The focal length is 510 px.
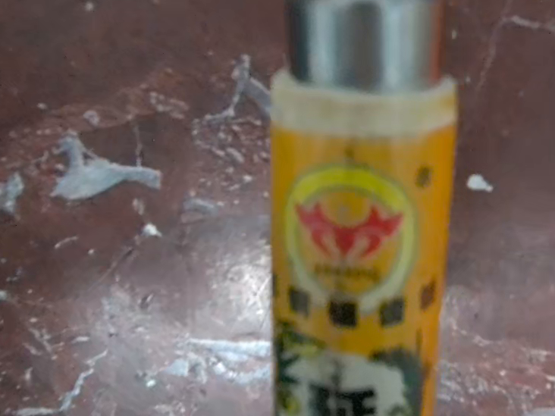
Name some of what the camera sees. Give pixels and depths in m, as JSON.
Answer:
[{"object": "wooden-handled sickle", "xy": [359, 223], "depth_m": 0.053}]

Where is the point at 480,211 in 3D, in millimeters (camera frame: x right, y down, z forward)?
(45, 1, 108)

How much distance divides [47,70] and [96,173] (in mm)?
22

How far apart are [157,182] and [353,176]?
0.250 ft

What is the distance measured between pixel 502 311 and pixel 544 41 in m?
0.058

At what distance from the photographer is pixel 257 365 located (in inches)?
5.28

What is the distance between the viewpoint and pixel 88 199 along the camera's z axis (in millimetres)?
125

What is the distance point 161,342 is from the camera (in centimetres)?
13.7

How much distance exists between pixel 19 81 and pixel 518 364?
0.130m

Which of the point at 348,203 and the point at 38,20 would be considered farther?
the point at 38,20

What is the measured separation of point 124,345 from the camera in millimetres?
139

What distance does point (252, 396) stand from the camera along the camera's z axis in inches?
5.43

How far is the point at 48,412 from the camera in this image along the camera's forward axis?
0.500ft

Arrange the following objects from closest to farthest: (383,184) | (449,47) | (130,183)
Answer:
(383,184) < (449,47) < (130,183)

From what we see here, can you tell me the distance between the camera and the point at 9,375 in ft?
0.491

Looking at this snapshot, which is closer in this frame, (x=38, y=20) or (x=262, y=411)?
(x=38, y=20)

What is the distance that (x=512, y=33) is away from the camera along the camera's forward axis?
94 mm

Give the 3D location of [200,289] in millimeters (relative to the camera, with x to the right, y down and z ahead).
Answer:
(-18, 18, 129)
